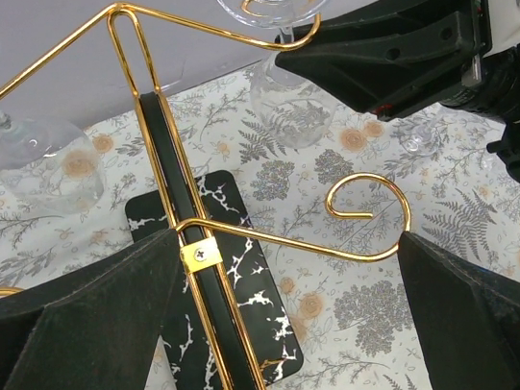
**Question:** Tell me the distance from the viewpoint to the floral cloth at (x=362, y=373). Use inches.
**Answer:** 17.8

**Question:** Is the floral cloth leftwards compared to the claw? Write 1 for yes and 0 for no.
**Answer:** 0

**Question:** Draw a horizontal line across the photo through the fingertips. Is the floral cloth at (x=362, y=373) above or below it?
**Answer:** below

